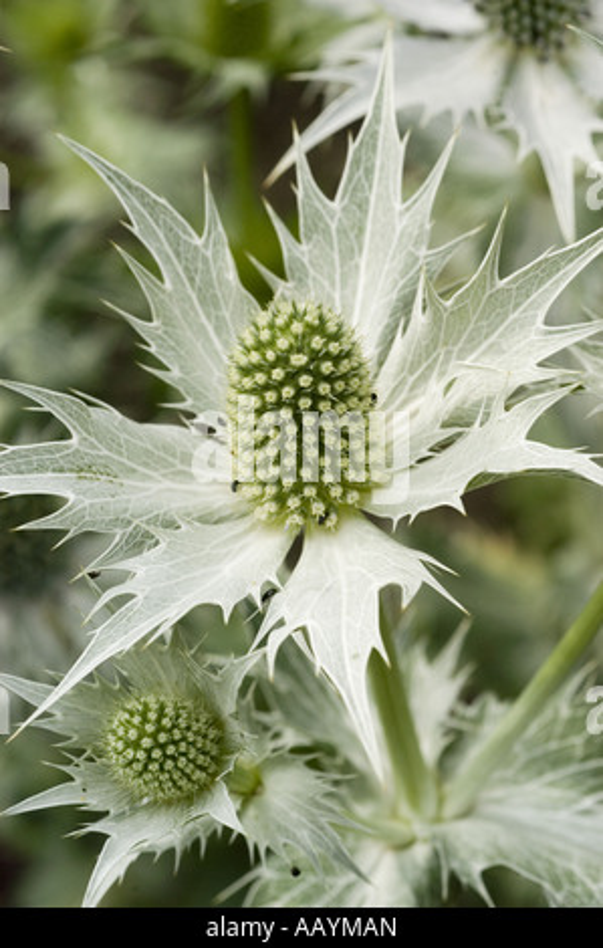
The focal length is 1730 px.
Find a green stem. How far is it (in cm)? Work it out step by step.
Pixel: (402, 733)
Endpoints: (382, 612), (426, 817)
Apparent size = √((426 - 382)² + (817 - 612)²) = 210 px
Real size ≈ 3.2 cm
Depth = focal length × real size / apparent size = 1730 × 3.2 / 210 = 26.4 cm
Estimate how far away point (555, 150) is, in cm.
29.8
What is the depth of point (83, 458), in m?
0.240
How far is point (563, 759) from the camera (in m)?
0.280
